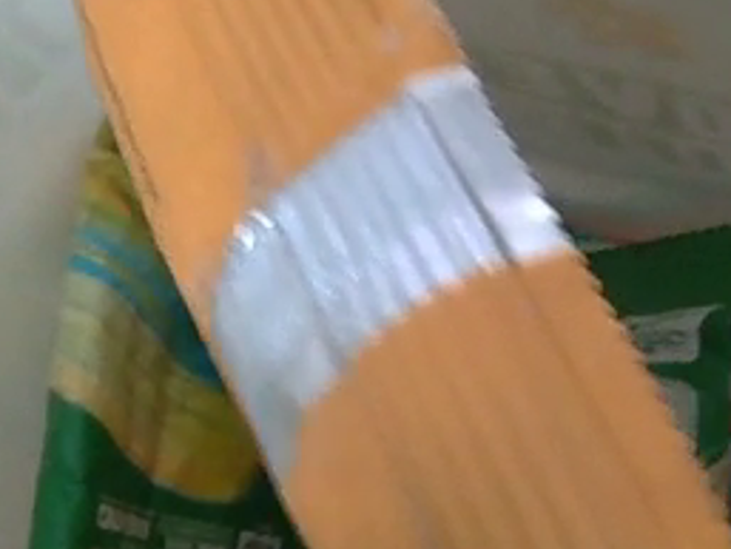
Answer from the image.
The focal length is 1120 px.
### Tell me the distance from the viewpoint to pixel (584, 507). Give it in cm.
6.3 cm

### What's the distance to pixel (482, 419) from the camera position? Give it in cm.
6.7 cm

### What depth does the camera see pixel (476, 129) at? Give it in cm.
7.4 cm

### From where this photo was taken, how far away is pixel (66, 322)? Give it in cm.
18.8 cm

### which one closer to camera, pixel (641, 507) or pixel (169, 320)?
pixel (641, 507)

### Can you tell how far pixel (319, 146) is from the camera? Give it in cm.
7.7 cm

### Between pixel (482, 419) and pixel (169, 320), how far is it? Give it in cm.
13.9 cm

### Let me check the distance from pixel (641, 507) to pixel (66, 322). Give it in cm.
14.1 cm

